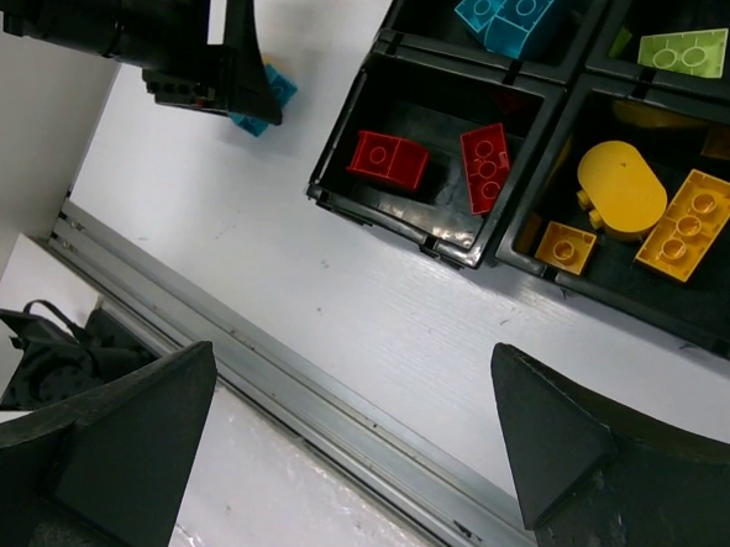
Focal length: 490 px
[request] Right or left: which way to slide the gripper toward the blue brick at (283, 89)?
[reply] left
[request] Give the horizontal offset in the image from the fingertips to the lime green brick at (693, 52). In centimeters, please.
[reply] right 20.8 centimeters
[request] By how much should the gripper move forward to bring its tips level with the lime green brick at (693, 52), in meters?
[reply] 0.231 meters
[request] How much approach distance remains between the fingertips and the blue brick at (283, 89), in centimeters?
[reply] 35.7 centimeters
